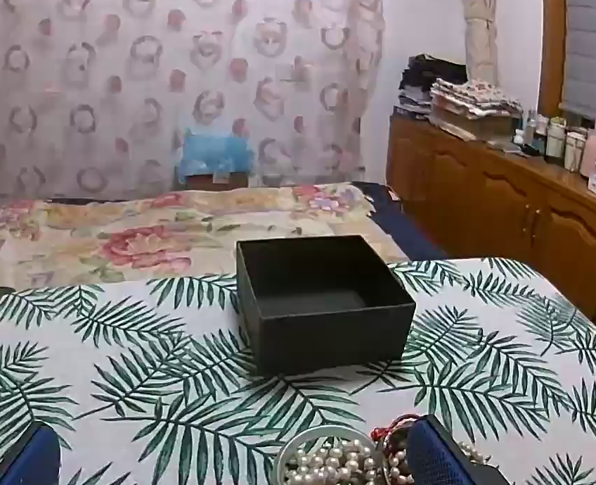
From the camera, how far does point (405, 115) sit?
2.268 meters

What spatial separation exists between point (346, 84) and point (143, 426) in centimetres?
217.2

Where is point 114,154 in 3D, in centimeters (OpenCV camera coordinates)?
(-89.8, -46.1, 200.0)

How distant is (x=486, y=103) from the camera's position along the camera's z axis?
167.5 cm

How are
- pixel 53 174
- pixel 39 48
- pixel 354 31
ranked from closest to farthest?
1. pixel 39 48
2. pixel 53 174
3. pixel 354 31

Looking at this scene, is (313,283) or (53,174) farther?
(53,174)

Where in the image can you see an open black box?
(323, 305)

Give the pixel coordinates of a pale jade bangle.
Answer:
[328,481]

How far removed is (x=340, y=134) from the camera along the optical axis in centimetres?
227.6

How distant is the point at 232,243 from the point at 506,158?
1119 mm

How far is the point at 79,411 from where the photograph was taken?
10.70 inches

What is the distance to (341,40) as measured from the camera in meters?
2.082

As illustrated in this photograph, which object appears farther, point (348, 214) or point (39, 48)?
point (39, 48)

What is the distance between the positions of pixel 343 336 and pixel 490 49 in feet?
7.120

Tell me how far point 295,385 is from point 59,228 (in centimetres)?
120.2

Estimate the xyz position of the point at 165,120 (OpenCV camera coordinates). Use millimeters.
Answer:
(-638, -624, 2031)

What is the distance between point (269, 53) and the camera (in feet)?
6.722

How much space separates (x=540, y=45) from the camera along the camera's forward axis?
5.531 feet

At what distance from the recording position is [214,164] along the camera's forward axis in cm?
207.0
